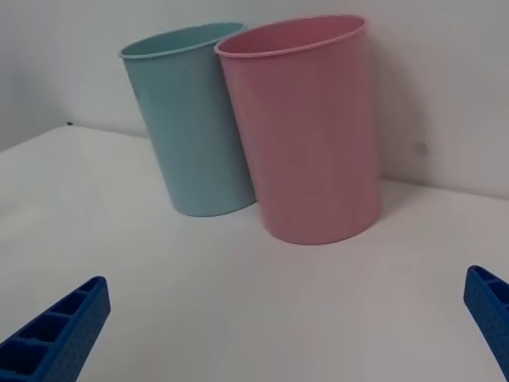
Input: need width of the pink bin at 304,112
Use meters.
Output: About 0.140 meters.
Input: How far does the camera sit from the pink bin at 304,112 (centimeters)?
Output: About 46.2 centimeters.
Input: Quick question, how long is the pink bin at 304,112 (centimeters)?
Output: About 26.3 centimeters.
